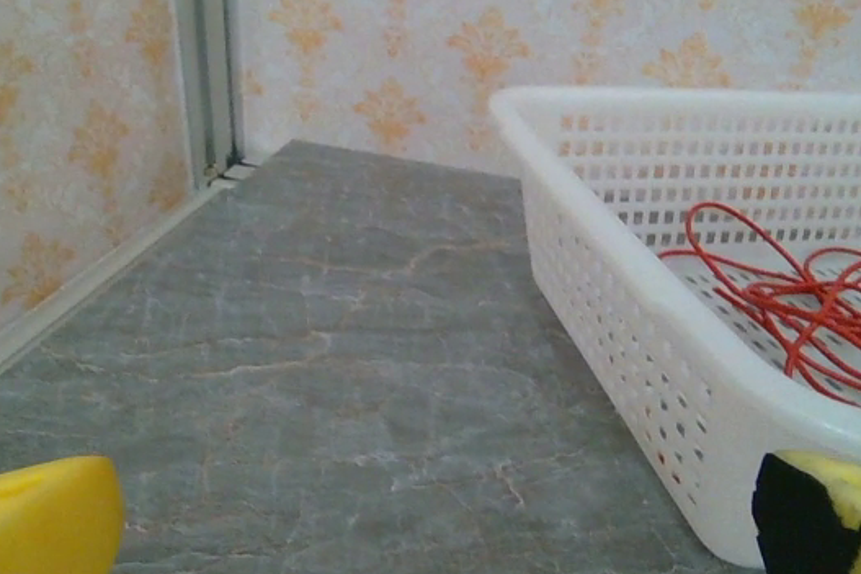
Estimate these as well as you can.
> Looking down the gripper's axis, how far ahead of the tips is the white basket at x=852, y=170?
329 millimeters
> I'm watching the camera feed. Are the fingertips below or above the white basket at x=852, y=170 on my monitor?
below
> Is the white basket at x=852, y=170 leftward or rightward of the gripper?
right
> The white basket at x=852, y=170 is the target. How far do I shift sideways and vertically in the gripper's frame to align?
270 millimeters right / 62 millimeters down
